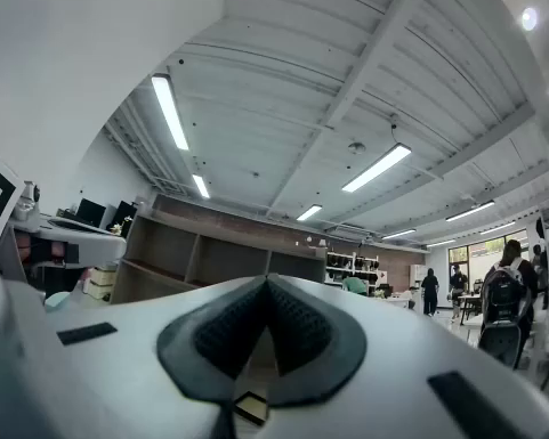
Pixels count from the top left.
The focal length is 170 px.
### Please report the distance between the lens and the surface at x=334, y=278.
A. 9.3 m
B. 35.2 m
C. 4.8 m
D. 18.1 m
C

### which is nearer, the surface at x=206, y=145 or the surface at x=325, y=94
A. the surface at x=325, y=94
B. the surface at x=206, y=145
A

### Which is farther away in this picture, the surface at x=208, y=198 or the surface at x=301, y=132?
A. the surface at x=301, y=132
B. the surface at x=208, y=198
B

